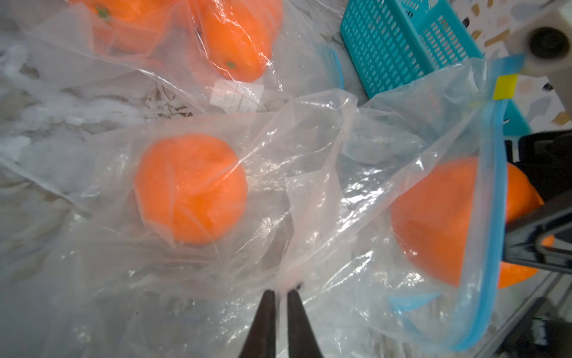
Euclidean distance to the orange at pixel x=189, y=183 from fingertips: 89 mm.
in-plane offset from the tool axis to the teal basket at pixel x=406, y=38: 165 mm to the right, 133 mm up.
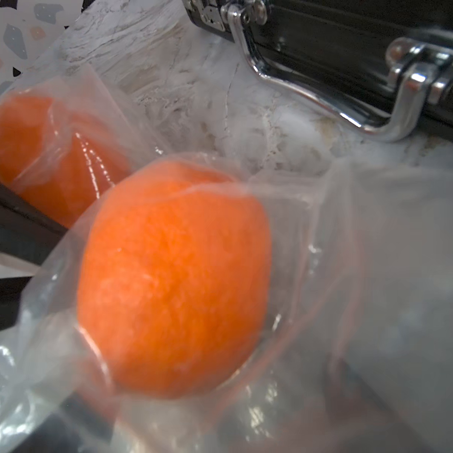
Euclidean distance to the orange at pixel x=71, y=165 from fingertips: 104 mm.
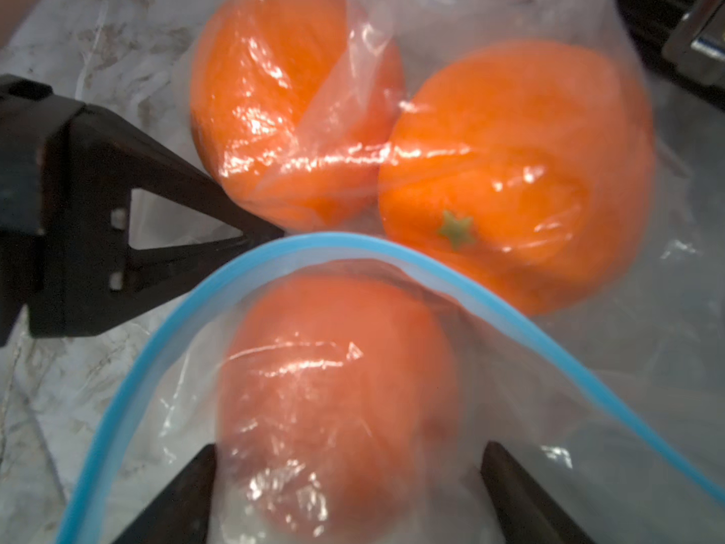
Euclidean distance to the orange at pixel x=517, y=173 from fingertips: 86 mm.
